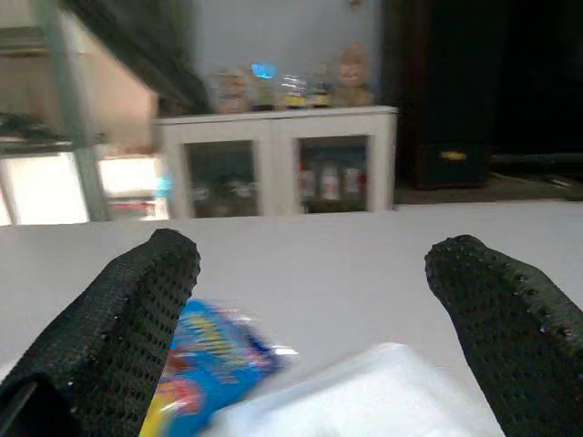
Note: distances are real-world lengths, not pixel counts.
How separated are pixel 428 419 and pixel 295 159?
93.2cm

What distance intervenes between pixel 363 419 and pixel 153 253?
187mm

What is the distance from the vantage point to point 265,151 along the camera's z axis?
3.607 ft

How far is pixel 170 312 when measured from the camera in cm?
8.5

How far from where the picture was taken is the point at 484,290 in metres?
0.081

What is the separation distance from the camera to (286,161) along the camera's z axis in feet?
3.617

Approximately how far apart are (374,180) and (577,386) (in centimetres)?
107.0

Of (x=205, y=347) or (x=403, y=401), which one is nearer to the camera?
(x=403, y=401)

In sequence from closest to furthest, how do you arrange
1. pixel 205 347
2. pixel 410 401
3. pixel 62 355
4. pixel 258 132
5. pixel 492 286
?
1. pixel 62 355
2. pixel 492 286
3. pixel 410 401
4. pixel 205 347
5. pixel 258 132

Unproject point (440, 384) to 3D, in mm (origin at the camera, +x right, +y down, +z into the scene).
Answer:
(99, 111, 241)

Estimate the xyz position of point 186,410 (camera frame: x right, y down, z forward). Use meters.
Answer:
(-0.067, 0.127, 0.241)

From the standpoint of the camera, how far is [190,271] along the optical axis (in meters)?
0.101

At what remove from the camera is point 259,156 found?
1.104 metres

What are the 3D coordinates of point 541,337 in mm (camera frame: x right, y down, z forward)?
(44, 21, 64)

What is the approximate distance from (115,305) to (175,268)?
26 millimetres

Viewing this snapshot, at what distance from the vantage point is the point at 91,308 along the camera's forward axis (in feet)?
0.212

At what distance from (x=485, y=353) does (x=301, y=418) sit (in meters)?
0.170

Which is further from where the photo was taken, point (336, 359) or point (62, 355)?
point (336, 359)

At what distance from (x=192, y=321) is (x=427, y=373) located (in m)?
0.185

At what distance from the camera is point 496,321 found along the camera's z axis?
76 mm

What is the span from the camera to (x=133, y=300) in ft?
0.222

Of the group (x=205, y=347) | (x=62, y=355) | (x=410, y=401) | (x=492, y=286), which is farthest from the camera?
(x=205, y=347)
